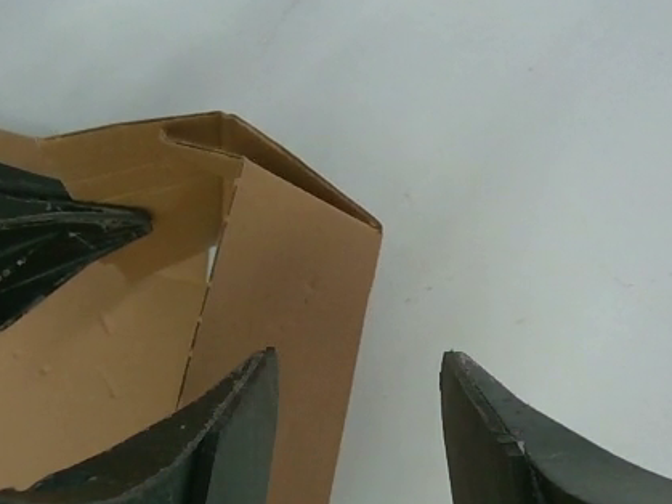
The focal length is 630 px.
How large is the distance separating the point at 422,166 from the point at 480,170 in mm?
40

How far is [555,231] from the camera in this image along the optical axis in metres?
0.41

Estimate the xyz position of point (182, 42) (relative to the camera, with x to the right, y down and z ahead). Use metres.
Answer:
(-0.096, -0.130, 0.403)

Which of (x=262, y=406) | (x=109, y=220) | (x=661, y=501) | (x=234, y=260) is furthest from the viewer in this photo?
(x=109, y=220)

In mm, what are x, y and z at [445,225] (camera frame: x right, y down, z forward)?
(70, -17, 405)

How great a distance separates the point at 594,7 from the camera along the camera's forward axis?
45.4cm

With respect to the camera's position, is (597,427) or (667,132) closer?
(597,427)

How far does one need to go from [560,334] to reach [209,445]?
1.162 ft

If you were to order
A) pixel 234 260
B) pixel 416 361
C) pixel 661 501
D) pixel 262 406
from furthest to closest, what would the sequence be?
pixel 416 361
pixel 234 260
pixel 262 406
pixel 661 501

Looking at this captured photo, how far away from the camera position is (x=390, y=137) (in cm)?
41.1

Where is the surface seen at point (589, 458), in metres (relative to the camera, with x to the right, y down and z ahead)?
(0.034, 0.028, 0.081)

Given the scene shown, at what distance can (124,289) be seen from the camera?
36.3cm

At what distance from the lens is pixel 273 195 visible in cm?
18.4

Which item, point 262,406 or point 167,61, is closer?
point 262,406

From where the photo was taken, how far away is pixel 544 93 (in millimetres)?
434

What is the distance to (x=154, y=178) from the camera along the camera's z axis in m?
0.24

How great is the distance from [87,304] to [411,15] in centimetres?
27.8

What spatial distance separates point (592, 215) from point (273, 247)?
0.31 m

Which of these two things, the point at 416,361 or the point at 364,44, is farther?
the point at 364,44

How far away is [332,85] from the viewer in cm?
41.2

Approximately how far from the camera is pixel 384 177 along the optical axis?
0.41m

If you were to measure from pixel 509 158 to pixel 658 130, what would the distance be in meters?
0.12

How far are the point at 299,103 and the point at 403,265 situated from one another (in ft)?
0.40
